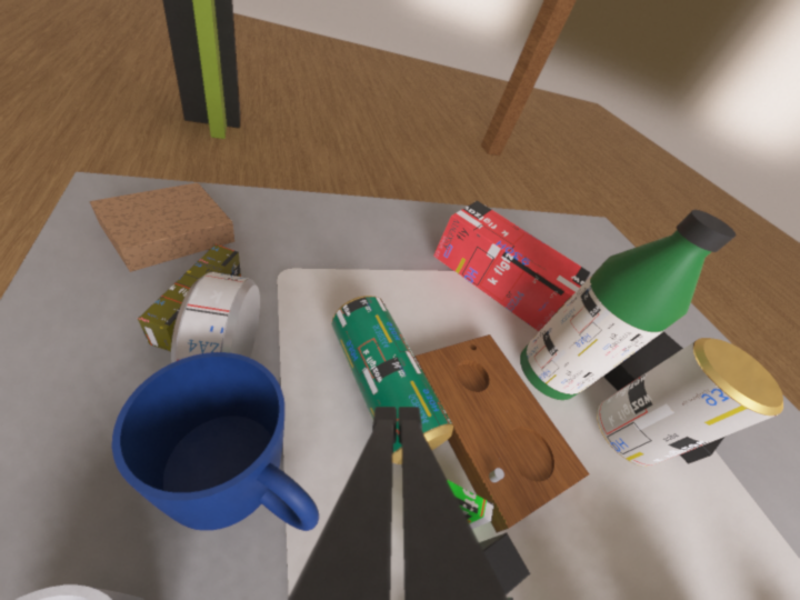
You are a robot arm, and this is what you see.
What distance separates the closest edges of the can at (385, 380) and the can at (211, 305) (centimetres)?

6

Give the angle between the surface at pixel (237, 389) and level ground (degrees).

89

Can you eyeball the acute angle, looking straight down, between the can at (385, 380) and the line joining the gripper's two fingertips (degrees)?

63

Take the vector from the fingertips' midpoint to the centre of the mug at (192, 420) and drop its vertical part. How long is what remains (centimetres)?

9

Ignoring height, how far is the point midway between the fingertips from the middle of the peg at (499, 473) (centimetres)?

11

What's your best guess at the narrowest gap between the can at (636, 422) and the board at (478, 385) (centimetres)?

6

